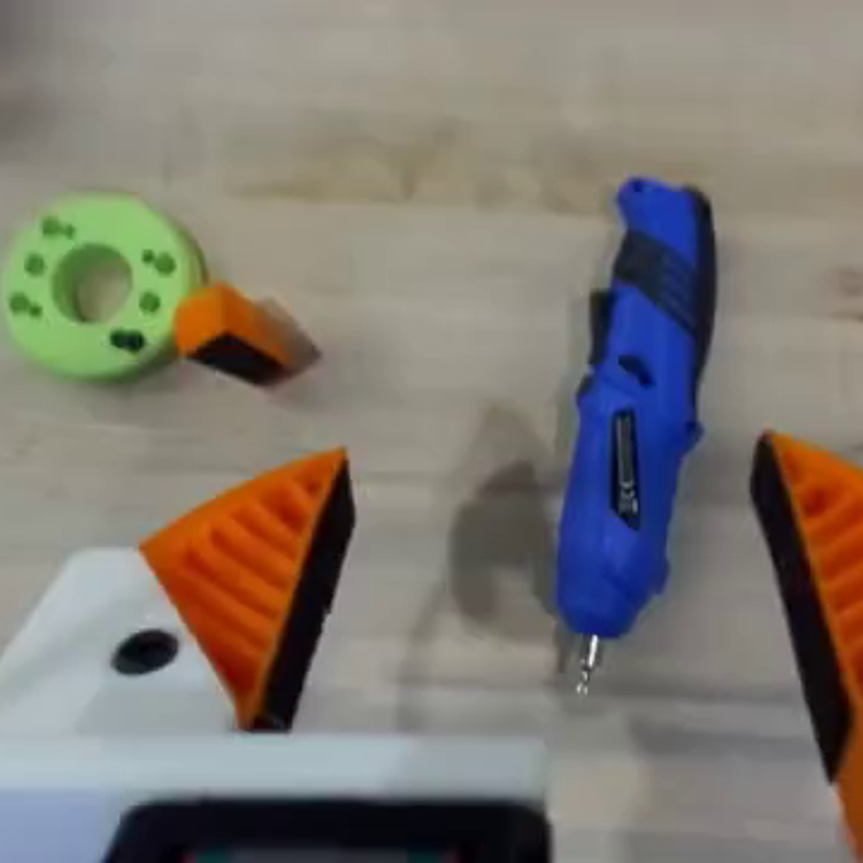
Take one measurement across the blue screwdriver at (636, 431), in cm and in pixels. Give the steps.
Actual size: about 20.0 cm
Edges: (609, 639), (669, 185)
Apparent size = sqrt((669 - 609)^2 + (639 - 185)^2) = 458 px
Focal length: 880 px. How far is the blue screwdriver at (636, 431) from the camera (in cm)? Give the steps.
Distance = focal length * actual size / apparent size = 880 * 20.0 / 458 = 38.4 cm
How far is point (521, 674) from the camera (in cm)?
40.3
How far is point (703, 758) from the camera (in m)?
0.399
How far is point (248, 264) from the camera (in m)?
0.424
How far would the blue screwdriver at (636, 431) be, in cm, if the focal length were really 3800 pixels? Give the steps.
Distance = focal length * actual size / apparent size = 3800 * 20.0 / 458 = 165.9 cm
